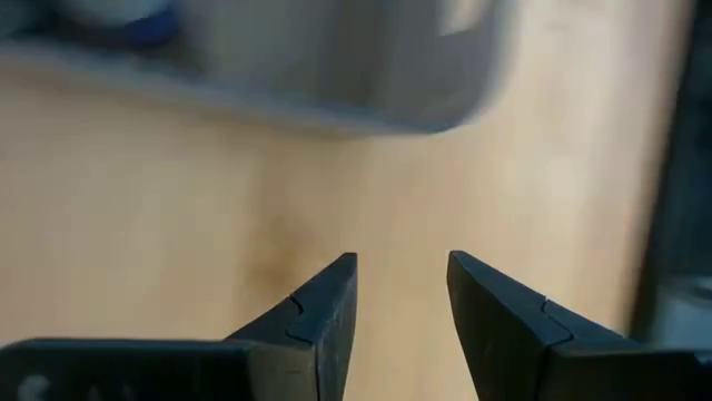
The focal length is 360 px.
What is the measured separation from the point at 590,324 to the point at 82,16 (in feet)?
0.636

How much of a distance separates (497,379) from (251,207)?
0.415 ft

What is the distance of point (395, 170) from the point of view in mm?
185

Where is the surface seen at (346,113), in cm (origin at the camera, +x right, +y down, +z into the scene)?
(-0.6, -4.4, 17.5)

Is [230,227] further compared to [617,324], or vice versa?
[617,324]

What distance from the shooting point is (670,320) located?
0.244 meters

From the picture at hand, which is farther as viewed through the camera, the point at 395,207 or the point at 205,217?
the point at 395,207

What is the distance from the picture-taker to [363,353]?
185 millimetres

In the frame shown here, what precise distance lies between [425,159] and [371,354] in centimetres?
10.5

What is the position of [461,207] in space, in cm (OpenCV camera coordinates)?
(5.6, 0.2, 19.7)

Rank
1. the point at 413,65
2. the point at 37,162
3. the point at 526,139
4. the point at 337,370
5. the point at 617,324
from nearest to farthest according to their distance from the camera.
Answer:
the point at 337,370 → the point at 37,162 → the point at 413,65 → the point at 526,139 → the point at 617,324

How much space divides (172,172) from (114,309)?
63mm

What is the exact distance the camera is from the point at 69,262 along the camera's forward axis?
5.78 inches

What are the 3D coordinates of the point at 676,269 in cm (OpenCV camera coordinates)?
(21.8, 4.4, 24.4)

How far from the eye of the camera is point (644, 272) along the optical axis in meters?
0.238

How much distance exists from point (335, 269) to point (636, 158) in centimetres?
23.9

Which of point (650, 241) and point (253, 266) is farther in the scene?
point (650, 241)

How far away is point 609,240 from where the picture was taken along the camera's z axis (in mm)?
229

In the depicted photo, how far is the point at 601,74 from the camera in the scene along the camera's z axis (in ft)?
0.721

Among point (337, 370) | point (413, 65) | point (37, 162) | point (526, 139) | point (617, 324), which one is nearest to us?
point (337, 370)

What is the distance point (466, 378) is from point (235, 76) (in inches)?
7.87

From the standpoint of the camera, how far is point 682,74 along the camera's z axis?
0.231m

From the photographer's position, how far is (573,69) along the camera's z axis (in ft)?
0.701
